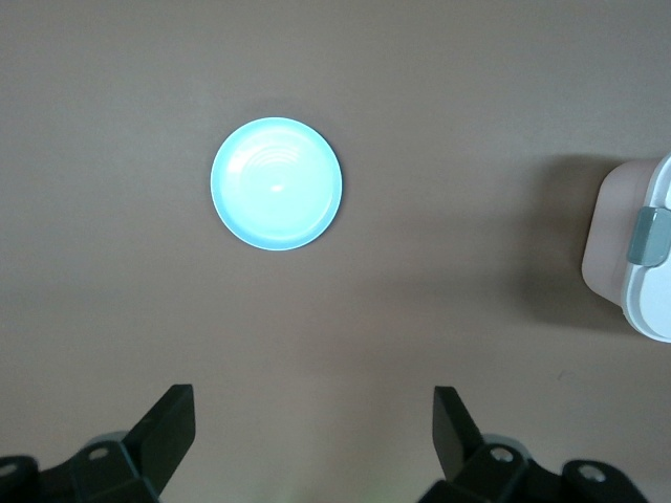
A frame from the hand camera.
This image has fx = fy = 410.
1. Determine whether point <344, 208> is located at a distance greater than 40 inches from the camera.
No
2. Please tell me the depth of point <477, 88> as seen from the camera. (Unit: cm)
~56.2 centimeters
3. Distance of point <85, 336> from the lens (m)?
~0.636 meters
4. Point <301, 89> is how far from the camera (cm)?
~56.6 centimeters
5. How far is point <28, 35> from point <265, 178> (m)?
~0.377 meters
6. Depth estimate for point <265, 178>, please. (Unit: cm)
~58.5 centimeters
